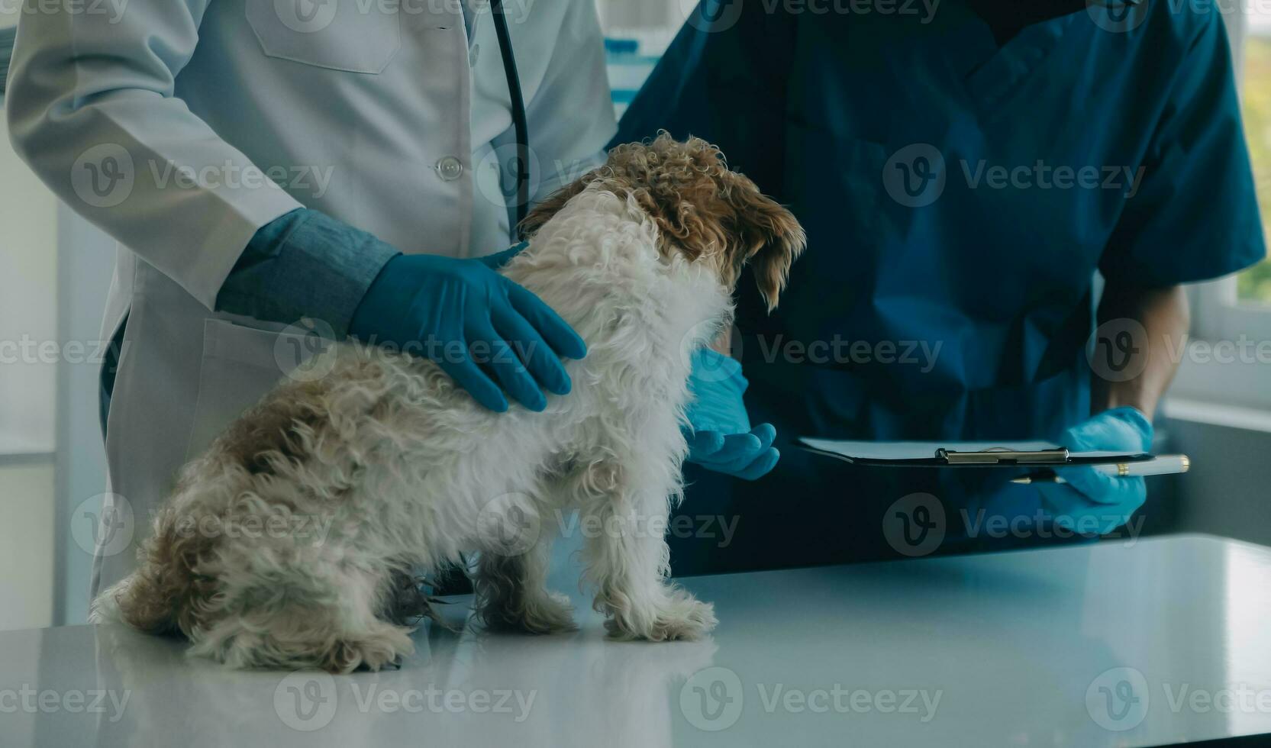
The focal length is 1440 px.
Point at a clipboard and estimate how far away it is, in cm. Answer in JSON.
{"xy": [963, 452], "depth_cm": 97.6}
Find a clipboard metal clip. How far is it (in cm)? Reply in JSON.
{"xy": [1003, 456], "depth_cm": 97.8}
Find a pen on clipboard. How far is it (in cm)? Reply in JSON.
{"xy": [1123, 469], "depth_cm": 101.0}
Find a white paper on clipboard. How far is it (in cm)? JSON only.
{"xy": [929, 447], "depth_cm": 105.3}
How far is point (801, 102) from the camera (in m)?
1.20
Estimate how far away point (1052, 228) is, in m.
1.18
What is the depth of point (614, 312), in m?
0.84
